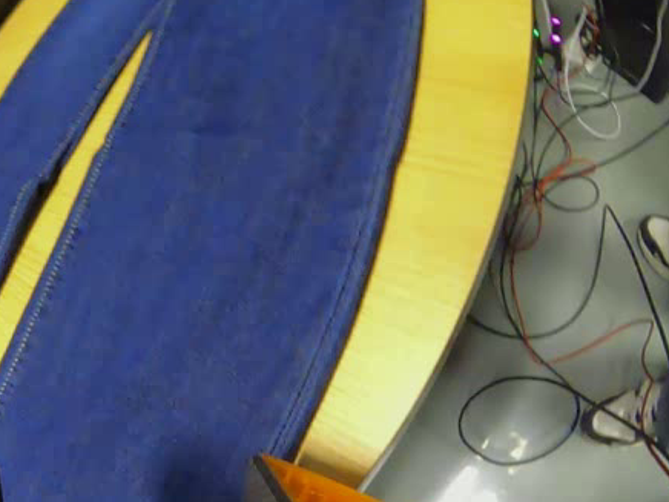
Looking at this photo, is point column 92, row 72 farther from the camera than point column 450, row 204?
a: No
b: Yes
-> b: Yes
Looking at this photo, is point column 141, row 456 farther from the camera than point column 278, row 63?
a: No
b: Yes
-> a: No
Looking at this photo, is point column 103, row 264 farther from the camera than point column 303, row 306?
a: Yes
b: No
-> a: Yes
